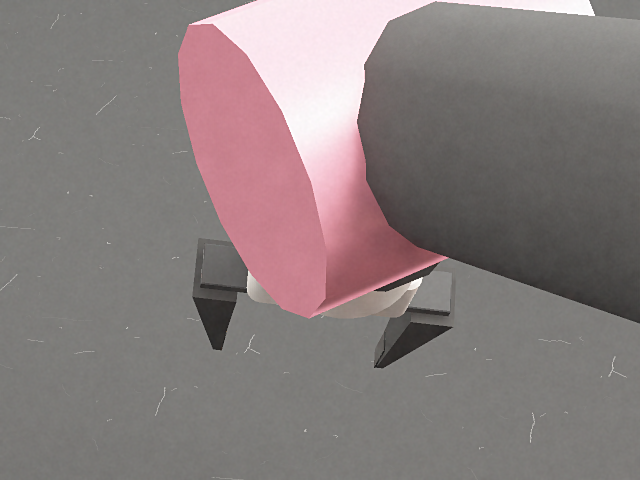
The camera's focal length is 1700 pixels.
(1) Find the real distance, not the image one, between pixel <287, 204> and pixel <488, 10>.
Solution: 9.3 cm
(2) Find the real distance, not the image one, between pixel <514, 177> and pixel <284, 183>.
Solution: 11.3 cm
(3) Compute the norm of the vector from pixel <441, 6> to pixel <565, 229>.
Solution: 13.3 cm
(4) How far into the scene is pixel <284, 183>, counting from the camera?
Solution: 55.8 cm
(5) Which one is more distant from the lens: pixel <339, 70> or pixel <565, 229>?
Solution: Pixel <339, 70>
